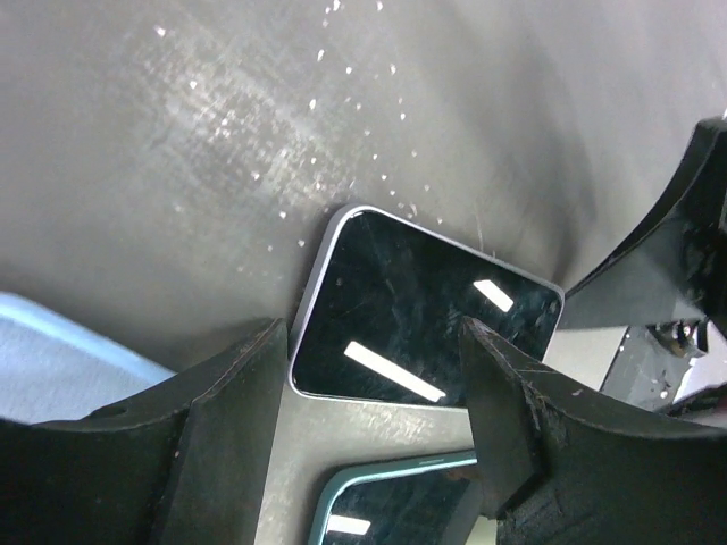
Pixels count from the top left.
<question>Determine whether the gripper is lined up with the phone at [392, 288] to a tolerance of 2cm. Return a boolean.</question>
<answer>true</answer>
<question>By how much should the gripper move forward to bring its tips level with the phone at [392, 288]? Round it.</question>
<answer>0.02m</answer>
